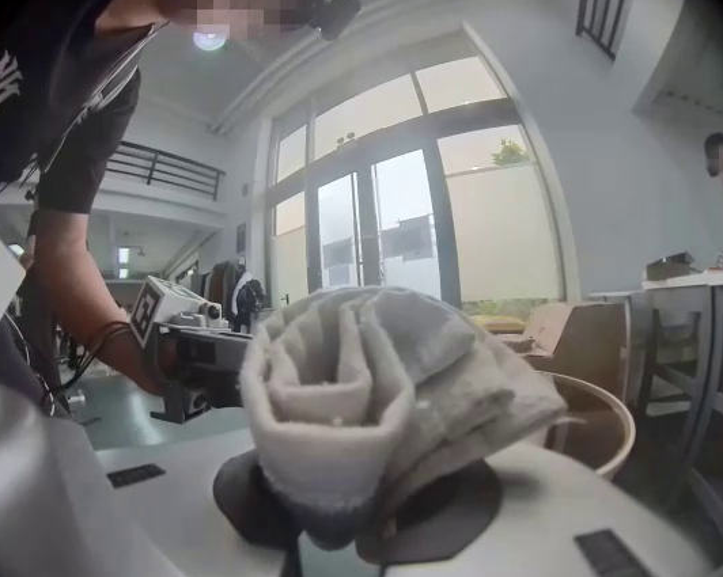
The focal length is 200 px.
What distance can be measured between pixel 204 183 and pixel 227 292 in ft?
9.049

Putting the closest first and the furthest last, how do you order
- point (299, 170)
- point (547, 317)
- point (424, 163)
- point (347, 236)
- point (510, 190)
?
point (547, 317) → point (510, 190) → point (424, 163) → point (347, 236) → point (299, 170)

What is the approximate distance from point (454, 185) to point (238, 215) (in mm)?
3317

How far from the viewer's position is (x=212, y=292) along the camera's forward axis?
2.581m

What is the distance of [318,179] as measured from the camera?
8.688ft

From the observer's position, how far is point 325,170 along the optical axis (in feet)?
8.493

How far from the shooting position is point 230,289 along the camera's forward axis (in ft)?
7.923

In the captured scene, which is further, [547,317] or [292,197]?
[292,197]

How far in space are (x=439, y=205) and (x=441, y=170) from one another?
1.292ft

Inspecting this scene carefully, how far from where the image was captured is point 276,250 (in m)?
3.085

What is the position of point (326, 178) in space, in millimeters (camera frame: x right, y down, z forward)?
(-451, -1466, 2574)

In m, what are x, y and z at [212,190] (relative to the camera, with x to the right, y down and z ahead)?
(-3.027, -2.079, 3.526)

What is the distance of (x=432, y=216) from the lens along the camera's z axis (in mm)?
1941

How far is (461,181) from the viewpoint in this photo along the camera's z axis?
1822 millimetres

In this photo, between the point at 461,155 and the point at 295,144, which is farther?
the point at 295,144

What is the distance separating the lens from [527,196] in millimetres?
1511

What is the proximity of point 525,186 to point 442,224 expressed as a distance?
879mm

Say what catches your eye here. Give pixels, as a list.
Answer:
- cloth (368,384)
